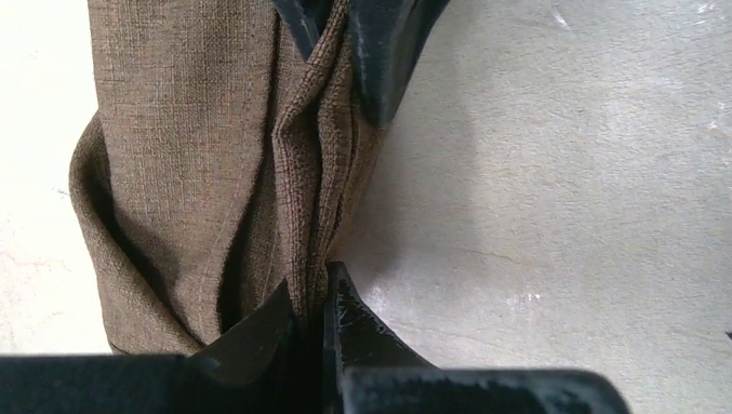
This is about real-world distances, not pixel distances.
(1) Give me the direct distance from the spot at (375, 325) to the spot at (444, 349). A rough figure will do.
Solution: ~8 cm
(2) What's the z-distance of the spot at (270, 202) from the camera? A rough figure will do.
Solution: ~15 cm
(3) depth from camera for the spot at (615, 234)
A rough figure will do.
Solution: ~14 cm
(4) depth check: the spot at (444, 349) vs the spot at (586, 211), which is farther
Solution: the spot at (444, 349)
